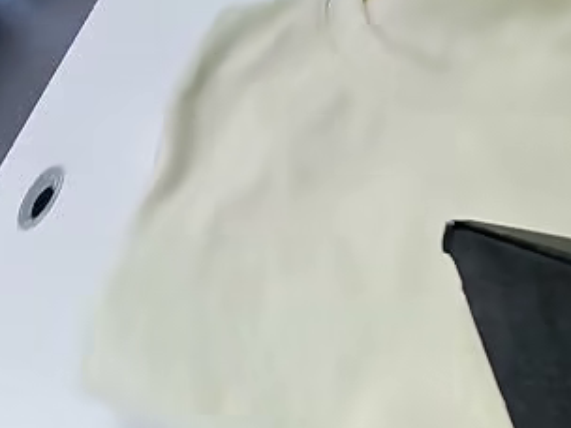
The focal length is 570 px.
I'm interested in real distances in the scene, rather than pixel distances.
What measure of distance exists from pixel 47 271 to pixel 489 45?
0.331m

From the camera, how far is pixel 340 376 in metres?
0.205

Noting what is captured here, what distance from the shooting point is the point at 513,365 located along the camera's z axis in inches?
3.30

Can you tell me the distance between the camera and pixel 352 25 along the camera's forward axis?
0.326 meters

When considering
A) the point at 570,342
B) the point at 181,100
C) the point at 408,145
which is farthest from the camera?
the point at 181,100

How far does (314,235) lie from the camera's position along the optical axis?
0.253 metres

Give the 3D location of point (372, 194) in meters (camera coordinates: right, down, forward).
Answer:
(0.036, -0.008, 0.246)

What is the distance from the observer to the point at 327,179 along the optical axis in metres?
0.269

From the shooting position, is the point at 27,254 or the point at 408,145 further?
the point at 27,254

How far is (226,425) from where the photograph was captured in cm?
22.4

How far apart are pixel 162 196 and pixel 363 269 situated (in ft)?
0.590

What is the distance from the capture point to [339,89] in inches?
11.92

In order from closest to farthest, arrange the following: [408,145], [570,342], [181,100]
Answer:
[570,342] < [408,145] < [181,100]

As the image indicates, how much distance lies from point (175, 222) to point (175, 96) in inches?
5.63

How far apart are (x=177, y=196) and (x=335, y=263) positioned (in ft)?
0.485

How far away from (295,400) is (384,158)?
0.360 ft

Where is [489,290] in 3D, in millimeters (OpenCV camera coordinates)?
(30, 11, 89)

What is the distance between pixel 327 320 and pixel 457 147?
0.279 ft

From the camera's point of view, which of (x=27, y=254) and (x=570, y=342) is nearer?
(x=570, y=342)

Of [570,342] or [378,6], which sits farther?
[378,6]

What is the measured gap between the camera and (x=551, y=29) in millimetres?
239

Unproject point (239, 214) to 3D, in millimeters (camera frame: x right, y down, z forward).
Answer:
(-25, 0, 297)

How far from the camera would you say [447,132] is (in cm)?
24.1
